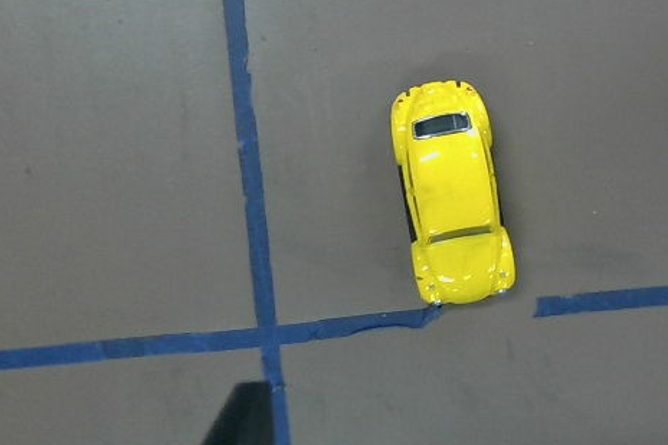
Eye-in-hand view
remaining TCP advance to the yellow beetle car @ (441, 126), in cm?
About 15.0 centimetres

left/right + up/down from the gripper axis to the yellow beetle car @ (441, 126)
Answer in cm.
Left 0.5 centimetres, up 5.8 centimetres

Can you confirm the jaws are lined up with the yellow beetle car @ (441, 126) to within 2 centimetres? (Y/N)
N

